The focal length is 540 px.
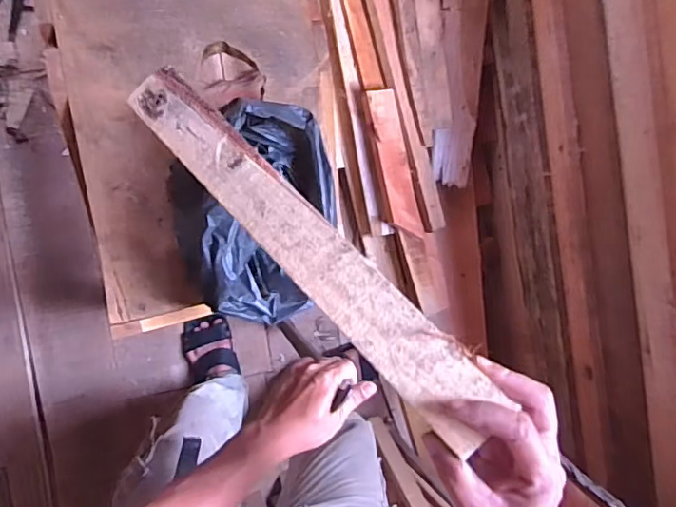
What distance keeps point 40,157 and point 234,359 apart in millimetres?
632

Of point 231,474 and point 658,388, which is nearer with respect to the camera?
point 231,474

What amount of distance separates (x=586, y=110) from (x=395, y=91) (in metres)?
0.392

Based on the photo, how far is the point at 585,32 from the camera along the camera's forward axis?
94.3 centimetres

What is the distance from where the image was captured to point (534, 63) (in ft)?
3.619

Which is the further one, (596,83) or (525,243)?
(525,243)

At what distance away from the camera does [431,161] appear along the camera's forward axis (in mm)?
1243

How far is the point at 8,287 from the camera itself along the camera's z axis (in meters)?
1.192

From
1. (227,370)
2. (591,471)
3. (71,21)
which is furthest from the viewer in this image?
(227,370)

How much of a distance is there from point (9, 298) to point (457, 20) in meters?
1.162

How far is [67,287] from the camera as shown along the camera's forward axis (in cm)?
123.3

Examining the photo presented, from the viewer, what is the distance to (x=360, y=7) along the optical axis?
118.9cm

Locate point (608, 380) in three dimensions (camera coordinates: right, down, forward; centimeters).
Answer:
(50.3, 23.7, 103.1)

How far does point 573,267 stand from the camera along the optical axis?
3.556 ft

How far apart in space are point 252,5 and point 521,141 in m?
0.744

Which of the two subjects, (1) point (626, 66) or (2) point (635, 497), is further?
(2) point (635, 497)

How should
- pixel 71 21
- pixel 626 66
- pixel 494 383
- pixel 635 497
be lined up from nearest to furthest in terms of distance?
pixel 494 383, pixel 71 21, pixel 626 66, pixel 635 497

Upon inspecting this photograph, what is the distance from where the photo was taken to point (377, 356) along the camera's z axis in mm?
381

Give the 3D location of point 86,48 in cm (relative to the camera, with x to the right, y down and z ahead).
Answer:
(-28.8, -23.6, 61.2)

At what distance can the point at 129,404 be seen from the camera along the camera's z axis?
4.000ft

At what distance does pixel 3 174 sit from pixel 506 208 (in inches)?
45.42

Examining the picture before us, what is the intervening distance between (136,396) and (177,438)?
54.7 centimetres

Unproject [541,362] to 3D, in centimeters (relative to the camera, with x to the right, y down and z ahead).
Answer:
(45.7, 24.6, 124.1)
